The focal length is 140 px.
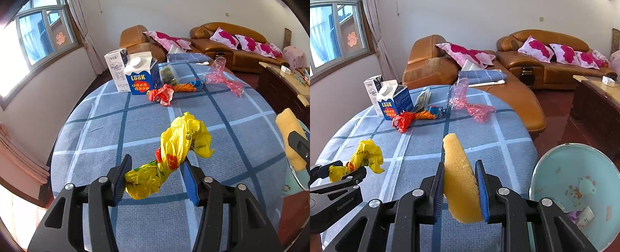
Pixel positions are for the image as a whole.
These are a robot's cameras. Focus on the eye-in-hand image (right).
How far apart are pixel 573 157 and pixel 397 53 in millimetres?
2815

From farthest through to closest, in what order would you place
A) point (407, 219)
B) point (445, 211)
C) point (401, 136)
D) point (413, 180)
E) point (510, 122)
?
point (401, 136), point (510, 122), point (413, 180), point (445, 211), point (407, 219)

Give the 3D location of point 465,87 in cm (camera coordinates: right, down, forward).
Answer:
(0.1, -8.7, 32.2)

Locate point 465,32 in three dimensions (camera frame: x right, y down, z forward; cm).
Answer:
(1.7, -158.1, 210.2)

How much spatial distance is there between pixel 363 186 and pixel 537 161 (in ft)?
1.05

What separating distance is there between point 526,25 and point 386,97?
8.922ft

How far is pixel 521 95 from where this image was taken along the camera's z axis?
34.76 inches

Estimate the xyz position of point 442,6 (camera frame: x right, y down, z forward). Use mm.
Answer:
(-351, -2020, 1798)

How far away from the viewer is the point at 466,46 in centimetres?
224.1

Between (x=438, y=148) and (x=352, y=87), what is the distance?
74.85 inches

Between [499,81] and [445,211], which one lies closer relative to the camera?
[445,211]

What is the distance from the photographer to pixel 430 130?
32.2 centimetres

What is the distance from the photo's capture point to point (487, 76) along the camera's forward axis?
111.4cm

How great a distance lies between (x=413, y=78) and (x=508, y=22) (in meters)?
2.04

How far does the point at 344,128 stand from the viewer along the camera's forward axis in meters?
0.38

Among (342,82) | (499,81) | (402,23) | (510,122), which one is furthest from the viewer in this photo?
(402,23)

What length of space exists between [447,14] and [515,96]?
81.14 inches

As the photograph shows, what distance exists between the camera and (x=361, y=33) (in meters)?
1.52

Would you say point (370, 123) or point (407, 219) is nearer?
point (407, 219)

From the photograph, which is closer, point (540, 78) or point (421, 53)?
point (421, 53)

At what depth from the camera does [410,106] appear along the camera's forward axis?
1.344 feet

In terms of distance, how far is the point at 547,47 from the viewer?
182.1 centimetres

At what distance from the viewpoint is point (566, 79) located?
5.116 feet
